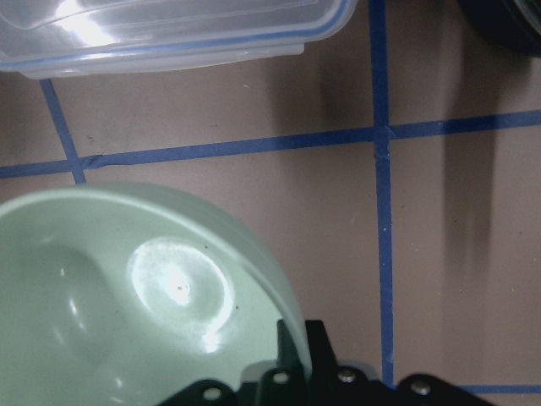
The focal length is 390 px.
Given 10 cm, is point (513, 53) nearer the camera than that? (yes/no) No.
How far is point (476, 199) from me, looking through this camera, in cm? 28.1 cm.
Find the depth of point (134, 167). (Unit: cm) 30.8 cm.
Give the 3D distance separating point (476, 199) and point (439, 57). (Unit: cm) 10.3 cm.
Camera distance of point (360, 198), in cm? 29.3 cm.
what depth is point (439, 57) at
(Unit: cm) 25.0 cm.
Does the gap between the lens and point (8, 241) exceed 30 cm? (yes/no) No.
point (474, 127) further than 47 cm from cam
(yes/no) No.
